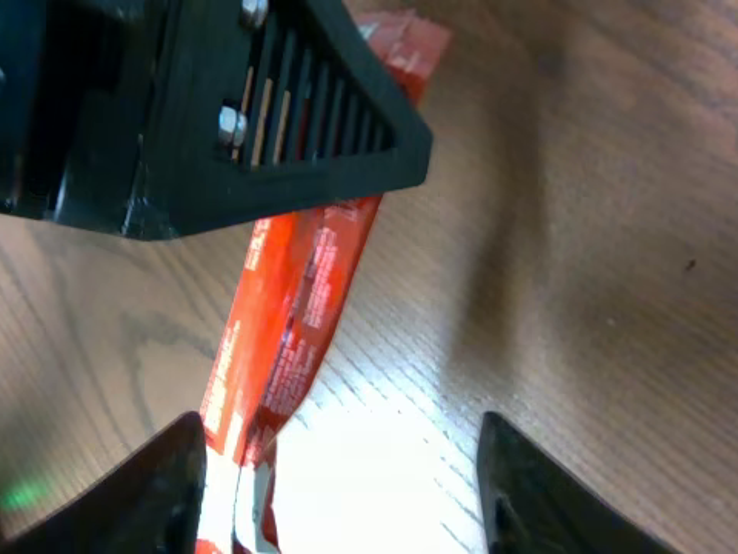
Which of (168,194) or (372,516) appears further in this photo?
(372,516)

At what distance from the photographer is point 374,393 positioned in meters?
0.210

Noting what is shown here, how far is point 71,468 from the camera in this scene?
26.6 cm

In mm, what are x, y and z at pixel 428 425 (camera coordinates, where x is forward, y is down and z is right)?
(201, 59, 23)

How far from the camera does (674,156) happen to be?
181mm

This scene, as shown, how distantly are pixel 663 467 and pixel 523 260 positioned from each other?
83 mm

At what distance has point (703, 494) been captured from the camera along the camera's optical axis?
0.168 meters

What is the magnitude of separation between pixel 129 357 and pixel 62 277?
0.074 m

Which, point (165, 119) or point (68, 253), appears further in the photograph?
point (68, 253)

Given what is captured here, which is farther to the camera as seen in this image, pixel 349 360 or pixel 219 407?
pixel 349 360

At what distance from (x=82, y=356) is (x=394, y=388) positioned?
18.5cm

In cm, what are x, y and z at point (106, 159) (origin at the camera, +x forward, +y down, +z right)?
(6.6, -1.6, -3.6)

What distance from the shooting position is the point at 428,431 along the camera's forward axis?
0.200 metres

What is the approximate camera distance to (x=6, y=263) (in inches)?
12.00

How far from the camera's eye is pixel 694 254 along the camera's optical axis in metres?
0.176

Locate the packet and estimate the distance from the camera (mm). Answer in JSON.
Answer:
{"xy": [303, 293], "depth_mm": 112}

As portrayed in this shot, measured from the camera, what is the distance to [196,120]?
2.90 inches

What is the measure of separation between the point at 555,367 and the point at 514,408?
22 millimetres
